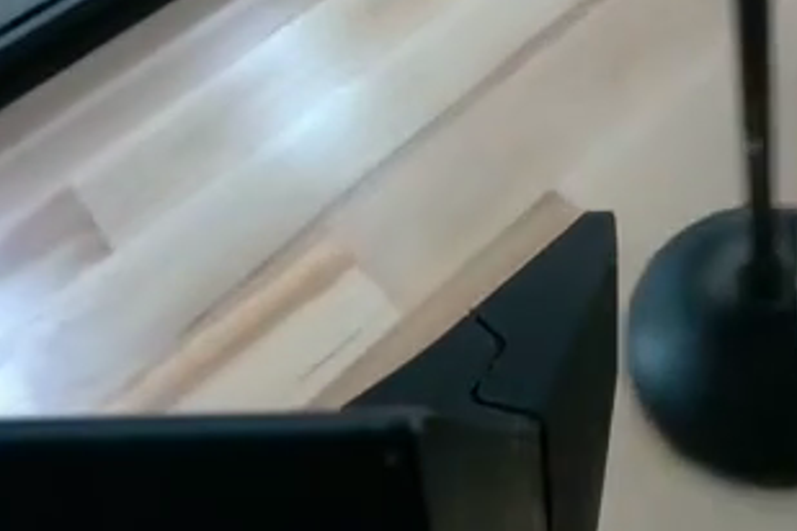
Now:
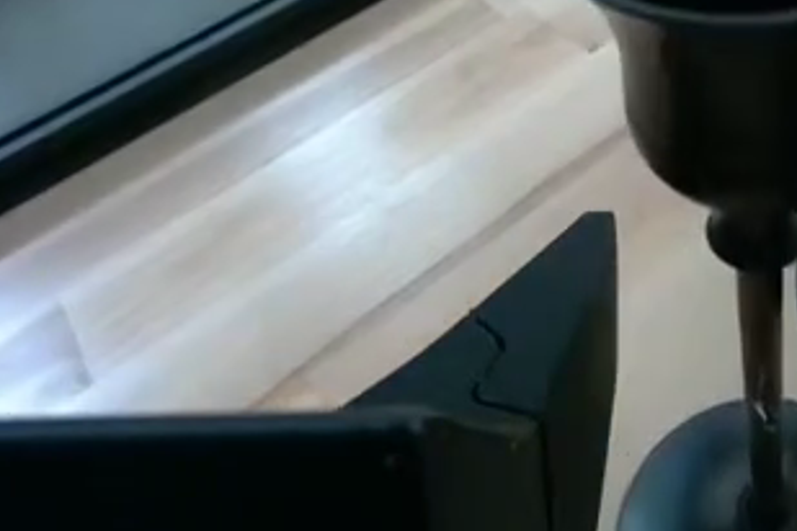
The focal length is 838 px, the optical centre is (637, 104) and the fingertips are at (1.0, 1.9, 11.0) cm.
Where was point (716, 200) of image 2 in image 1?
out of view
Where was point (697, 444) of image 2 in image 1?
[695, 245]
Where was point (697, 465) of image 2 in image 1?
[699, 254]
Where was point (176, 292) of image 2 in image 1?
[186, 164]
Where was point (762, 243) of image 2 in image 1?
out of view
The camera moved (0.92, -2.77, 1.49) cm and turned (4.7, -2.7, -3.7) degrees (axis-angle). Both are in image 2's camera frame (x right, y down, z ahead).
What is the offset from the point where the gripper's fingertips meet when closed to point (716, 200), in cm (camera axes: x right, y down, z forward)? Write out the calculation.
Match in image 1: out of view, so can't triangulate
Estimated depth: about 9.0 cm
Right of the camera = (x - centre x) * depth / focal length = (716 - 637) * 9.0 / 838 = 0.8 cm
Down from the camera = (y - centre y) * depth / focal length = (200 - 104) * 9.0 / 838 = 1.0 cm
Offset = (right, down, depth) - fingertips = (0.8, 1.0, 9.0) - (1.0, 1.9, 11.0) = (-0.2, -0.9, -2.0) cm
Is that point where the fingertips would close? maybe
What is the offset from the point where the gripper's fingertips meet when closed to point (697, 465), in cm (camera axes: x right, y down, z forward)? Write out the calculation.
Match in image 1: (699, 254)
Lens distortion: small
Without the rotation = (699, 254) rotated by (-4.7, 2.7, 3.7) degrees = (728, 332)
Shift in y = 332 - 465 = -133 px
Pixels from centre = 332 - 104 = 228 px
Depth = (focal length * move down - pixels from centre * move ahead) / shift = (838 * (-2.77) - 228 * 1.49) / (-133) = (-2321.26 - 339.72) / (-133) = -2660.98 / (-133) = 20.0 cm
Right of the camera = (x - centre x) * depth / focal length = (697 - 637) * 20.0 / 838 = 1.4 cm
Down from the camera = (y - centre y) * depth / focal length = (465 - 104) * 20.0 / 838 = 8.6 cm
Offset = (right, down, depth) - fingertips = (1.4, 8.6, 20.0) - (1.0, 1.9, 11.0) = (0.4, 6.7, 9.0) cm
Is that point where the fingertips would close? no
